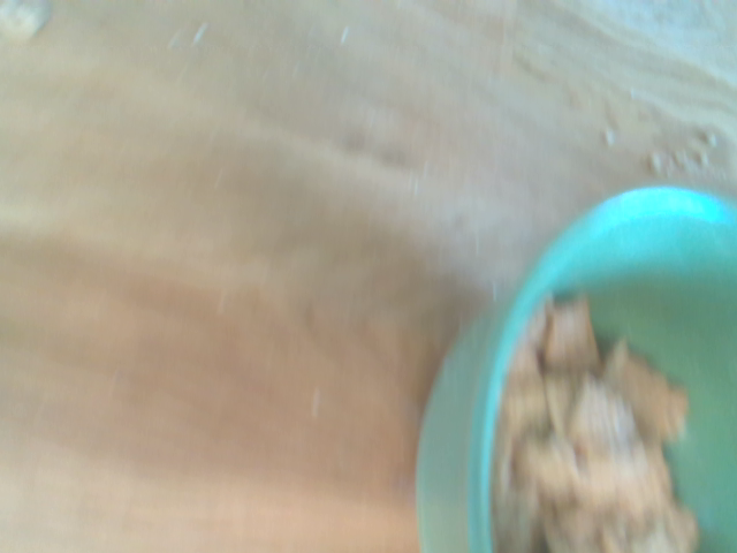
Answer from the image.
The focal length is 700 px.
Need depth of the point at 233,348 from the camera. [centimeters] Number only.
19

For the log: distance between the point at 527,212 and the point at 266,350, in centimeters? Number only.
11

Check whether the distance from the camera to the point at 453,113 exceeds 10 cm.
yes

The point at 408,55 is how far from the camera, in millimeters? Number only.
235

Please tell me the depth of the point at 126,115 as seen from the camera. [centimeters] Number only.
19

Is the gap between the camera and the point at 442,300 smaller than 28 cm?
yes

